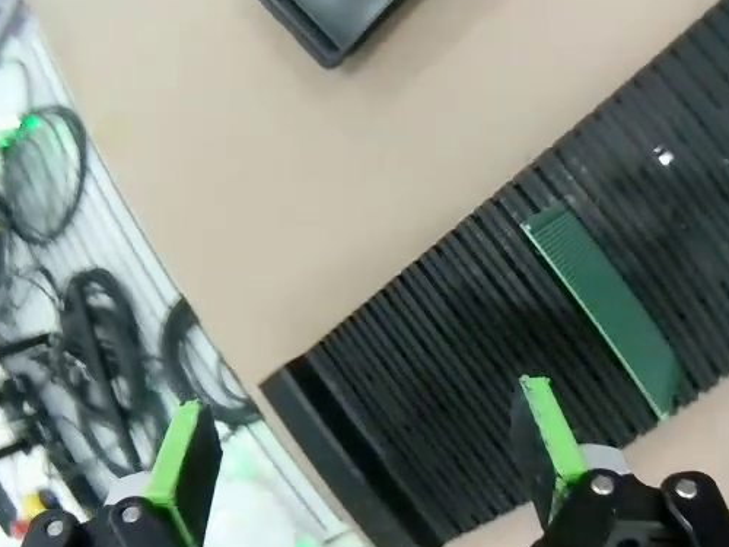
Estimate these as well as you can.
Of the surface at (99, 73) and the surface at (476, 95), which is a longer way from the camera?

Between the surface at (99, 73) and the surface at (476, 95), the object deeper in the scene is the surface at (99, 73).

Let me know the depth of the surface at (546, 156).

The picture puts the surface at (546, 156) at a depth of 294 millimeters.

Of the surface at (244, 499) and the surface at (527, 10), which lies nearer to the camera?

Of the surface at (244, 499) and the surface at (527, 10), the one in front from the camera's view is the surface at (527, 10).

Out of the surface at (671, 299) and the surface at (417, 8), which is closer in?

Measured from the camera, the closer of the surface at (671, 299) and the surface at (417, 8) is the surface at (671, 299).

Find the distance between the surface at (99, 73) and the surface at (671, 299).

The actual distance between the surface at (99, 73) and the surface at (671, 299) is close to 548 millimeters.

